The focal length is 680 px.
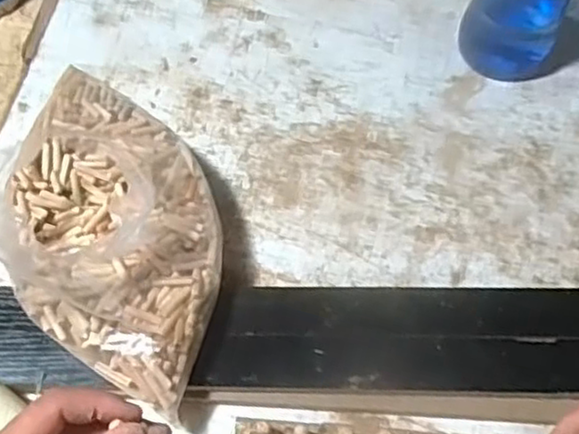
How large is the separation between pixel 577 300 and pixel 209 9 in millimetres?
576

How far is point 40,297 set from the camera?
1.994 feet

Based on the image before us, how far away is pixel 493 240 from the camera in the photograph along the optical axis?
760mm

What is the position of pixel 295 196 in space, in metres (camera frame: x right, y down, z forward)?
(0.004, -0.023, 0.785)

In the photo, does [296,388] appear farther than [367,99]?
No

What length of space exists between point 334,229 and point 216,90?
0.792 feet

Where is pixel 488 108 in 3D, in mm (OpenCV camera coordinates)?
(230, -125, 848)

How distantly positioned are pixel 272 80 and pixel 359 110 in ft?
0.380

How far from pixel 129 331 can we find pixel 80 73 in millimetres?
343

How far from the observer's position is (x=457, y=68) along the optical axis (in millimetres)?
871

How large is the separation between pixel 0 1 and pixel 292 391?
64.6cm

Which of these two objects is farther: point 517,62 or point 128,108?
point 517,62

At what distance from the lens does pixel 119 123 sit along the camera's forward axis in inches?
28.46

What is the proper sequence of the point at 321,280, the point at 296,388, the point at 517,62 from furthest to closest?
the point at 517,62, the point at 321,280, the point at 296,388

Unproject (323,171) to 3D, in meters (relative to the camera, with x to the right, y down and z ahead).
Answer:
(0.036, -0.052, 0.804)

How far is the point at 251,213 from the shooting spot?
2.511 feet

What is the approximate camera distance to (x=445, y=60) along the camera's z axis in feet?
2.879

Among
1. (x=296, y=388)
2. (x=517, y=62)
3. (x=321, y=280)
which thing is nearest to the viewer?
(x=296, y=388)

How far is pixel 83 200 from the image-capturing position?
704 millimetres

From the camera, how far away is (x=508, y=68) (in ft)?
2.808

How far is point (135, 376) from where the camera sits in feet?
1.956

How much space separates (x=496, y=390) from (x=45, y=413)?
0.459 m
